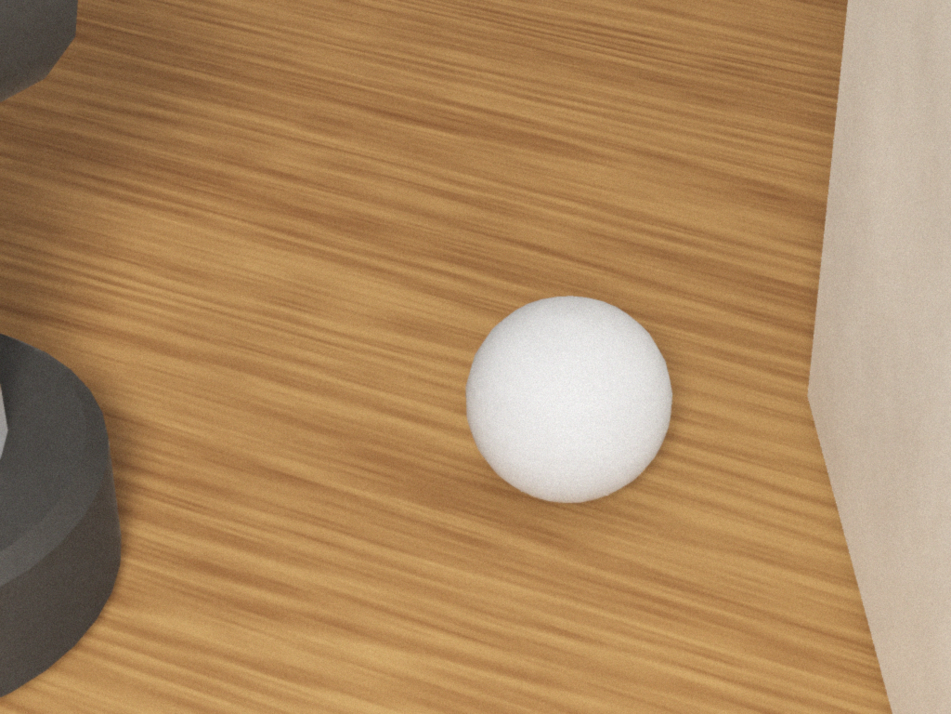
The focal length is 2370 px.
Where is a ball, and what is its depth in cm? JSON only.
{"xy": [568, 399], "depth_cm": 48.0}
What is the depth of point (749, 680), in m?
0.466
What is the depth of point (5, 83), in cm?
41.8
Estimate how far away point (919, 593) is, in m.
0.429
